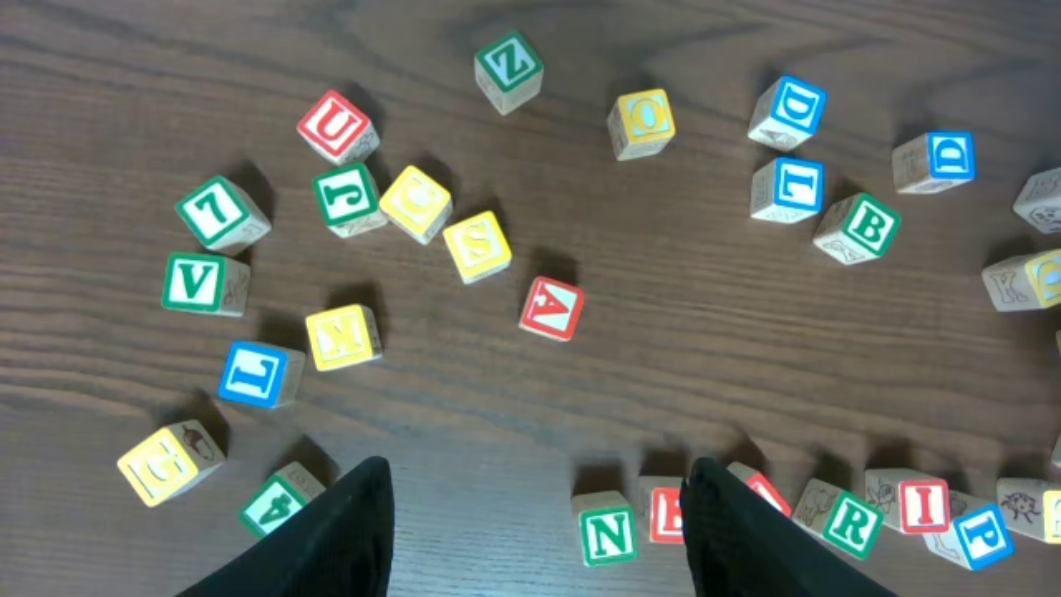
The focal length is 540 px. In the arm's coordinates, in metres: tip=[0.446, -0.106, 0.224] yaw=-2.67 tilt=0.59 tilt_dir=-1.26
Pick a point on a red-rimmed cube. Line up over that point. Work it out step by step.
Red-rimmed cube: pixel (551, 315)
Going straight down, the gripper lands at: (490, 403)
Offset right in the image ≈ 0.031 m
Offset up in the image ≈ 0.050 m
Image right, in the arm's axes = (cos(yaw), sin(yaw)) = (cos(-2.67), sin(-2.67)) = (-0.891, -0.454)
Image up, in the arm's axes = (-sin(yaw), cos(yaw)) = (0.454, -0.891)
Move = offset right * image right + offset up * image up = 0.031 * (-0.891, -0.454) + 0.050 * (0.454, -0.891) = (-0.005, -0.059) m
Target = tip + move = (0.446, -0.106) + (-0.005, -0.059) = (0.441, -0.165) m
Distance to move = sqrt((-0.005)^2 + (-0.059)^2) = 0.059 m
Lined up before the move (within 0.02 m)? 0.059 >= 0.02, so no
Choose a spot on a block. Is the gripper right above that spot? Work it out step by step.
Block: pixel (174, 458)
Going straight down, the gripper lands at: (490, 403)
Offset right in the image ≈ -0.162 m
Offset up in the image ≈ -0.026 m
Image right, in the arm's axes = (cos(yaw), sin(yaw)) = (cos(-2.67), sin(-2.67)) = (-0.891, -0.454)
Image up, in the arm's axes = (-sin(yaw), cos(yaw)) = (0.454, -0.891)
Move = offset right * image right + offset up * image up = -0.162 * (-0.891, -0.454) + (-0.026) * (0.454, -0.891) = (0.133, 0.097) m
Target = tip + move = (0.446, -0.106) + (0.133, 0.097) = (0.579, -0.009) m
Distance to move = sqrt(0.133^2 + 0.097^2) = 0.165 m
Lined up (within 0.02 m)? 0.165 >= 0.02, so no
